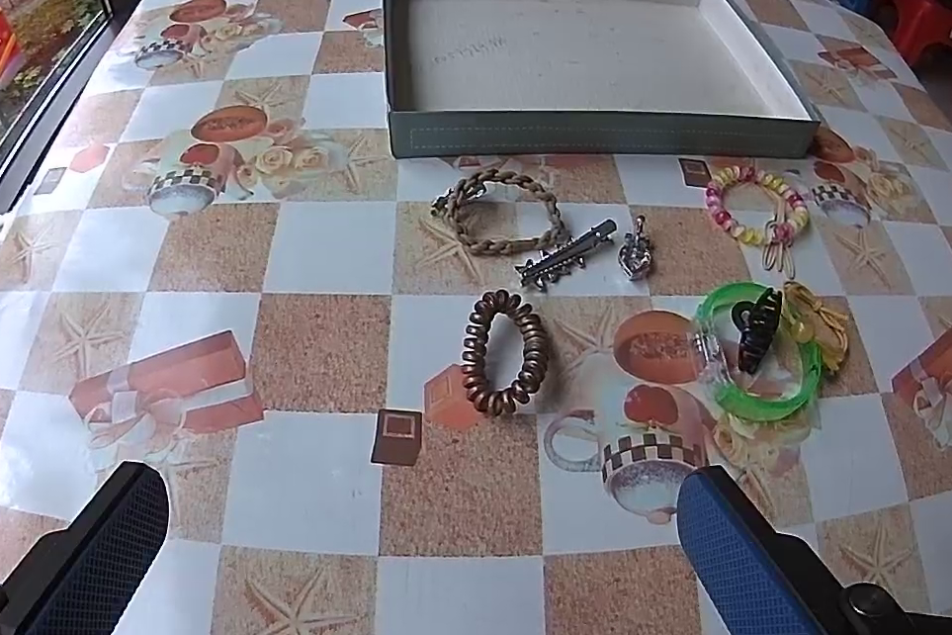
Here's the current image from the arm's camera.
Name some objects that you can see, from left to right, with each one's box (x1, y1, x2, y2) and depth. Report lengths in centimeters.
brown braided bracelet: [431, 167, 569, 255]; 31.8 cm
brown braided bracelet: [462, 290, 549, 416]; 26.0 cm
silver pendant: [618, 215, 653, 281]; 31.0 cm
green bracelet: [696, 282, 822, 422]; 25.5 cm
pink yellow beaded bracelet: [705, 165, 809, 272]; 32.0 cm

